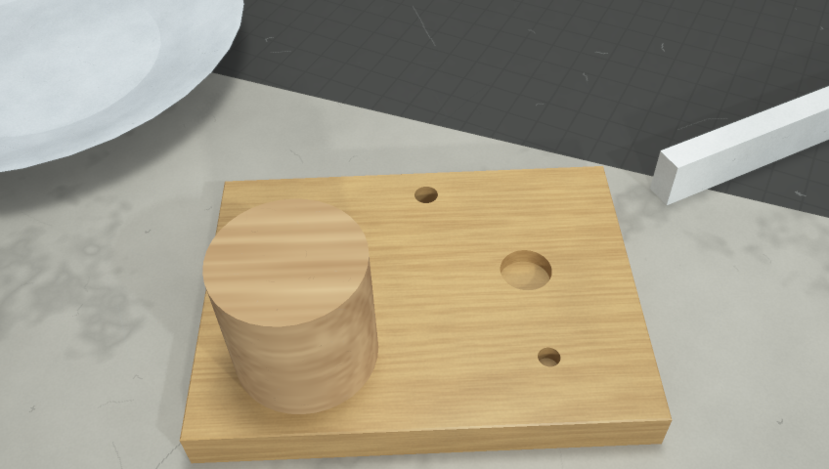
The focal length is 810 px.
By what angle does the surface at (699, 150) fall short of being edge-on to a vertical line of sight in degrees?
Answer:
Around 90°.
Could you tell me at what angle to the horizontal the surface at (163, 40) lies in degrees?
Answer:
Around 19°.
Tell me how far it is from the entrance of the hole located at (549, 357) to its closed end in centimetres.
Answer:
Around 0.6cm.
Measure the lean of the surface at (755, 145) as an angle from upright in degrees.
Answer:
Around 0°.
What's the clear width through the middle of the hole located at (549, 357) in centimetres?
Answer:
Around 0.7cm.
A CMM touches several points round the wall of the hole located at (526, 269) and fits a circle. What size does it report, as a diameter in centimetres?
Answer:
Around 1.8cm.
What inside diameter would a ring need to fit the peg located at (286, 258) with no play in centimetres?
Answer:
Around 4.6cm.
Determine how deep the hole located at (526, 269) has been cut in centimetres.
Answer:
Around 0.6cm.
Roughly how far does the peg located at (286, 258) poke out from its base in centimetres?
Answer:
Around 4.6cm.
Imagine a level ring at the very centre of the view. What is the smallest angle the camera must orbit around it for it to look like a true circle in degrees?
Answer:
Around 41°.
